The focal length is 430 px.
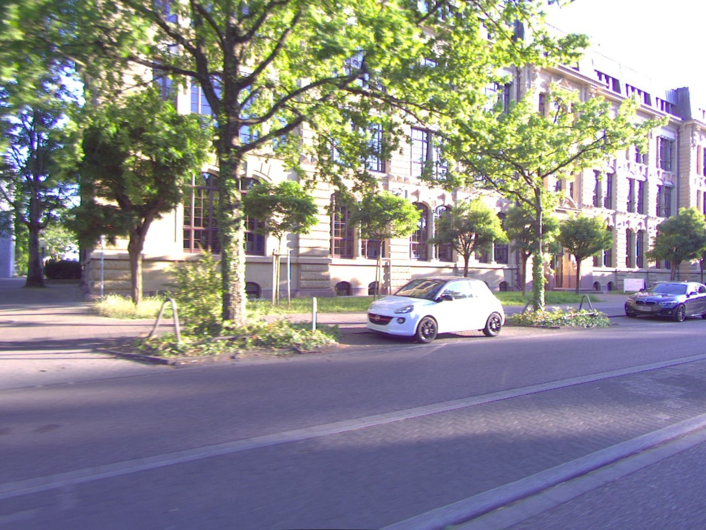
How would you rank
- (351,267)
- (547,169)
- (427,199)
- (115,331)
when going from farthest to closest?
(427,199) > (351,267) > (547,169) > (115,331)

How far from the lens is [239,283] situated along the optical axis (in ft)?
28.8

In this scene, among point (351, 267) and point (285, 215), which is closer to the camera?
point (285, 215)

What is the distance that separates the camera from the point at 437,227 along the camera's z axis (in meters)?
22.6

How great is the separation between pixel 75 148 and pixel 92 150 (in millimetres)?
2518

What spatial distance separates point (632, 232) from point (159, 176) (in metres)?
43.2

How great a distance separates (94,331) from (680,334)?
47.2ft

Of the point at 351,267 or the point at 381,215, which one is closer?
the point at 381,215

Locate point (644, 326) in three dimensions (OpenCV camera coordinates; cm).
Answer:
(873, 178, 1353)

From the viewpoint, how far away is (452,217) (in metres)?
22.5

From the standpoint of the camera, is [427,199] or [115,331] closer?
[115,331]

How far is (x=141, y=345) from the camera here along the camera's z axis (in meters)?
7.72

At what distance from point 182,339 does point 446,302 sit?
592 centimetres

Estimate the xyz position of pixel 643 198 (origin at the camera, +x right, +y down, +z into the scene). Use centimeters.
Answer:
(2758, -612, 4289)

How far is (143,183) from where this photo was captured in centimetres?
1348

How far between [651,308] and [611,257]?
86.7 feet

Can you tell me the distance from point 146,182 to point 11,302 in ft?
23.8

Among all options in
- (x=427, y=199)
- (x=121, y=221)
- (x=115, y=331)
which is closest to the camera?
(x=115, y=331)

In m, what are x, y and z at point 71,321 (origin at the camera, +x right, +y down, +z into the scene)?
(-7.28, 1.40, 10.86)

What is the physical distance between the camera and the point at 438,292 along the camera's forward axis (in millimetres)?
10223

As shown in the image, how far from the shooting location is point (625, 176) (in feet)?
138

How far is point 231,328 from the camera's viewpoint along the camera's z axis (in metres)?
8.67

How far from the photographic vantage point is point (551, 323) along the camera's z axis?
13280mm
